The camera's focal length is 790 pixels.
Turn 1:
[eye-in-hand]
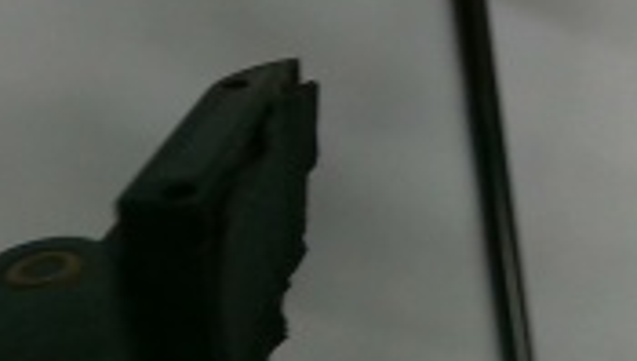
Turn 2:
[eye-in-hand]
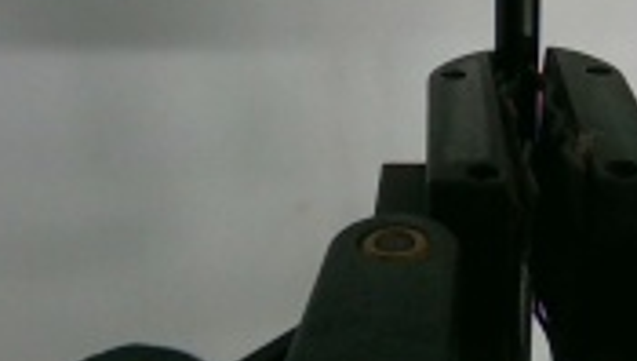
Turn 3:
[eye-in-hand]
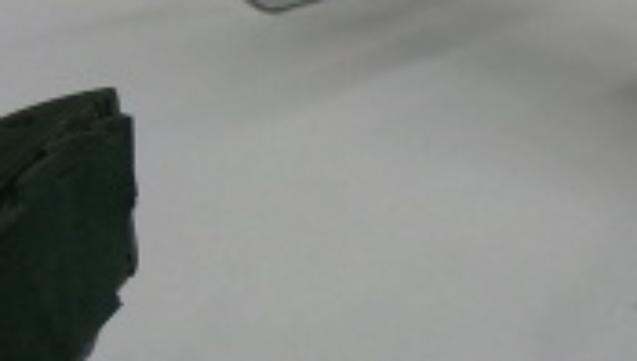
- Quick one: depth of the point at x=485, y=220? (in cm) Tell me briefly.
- That's 29.3 centimeters.
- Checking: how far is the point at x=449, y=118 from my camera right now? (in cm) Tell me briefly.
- 34.0 centimeters.
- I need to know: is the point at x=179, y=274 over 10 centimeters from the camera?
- yes
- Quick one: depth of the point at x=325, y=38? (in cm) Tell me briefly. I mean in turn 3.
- I'd say 37.3 centimeters.
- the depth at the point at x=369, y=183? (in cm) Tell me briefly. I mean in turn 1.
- About 14.5 centimeters.
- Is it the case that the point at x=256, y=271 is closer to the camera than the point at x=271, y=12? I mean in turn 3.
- yes
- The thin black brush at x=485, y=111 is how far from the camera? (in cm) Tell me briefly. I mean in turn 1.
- About 14.3 centimeters.
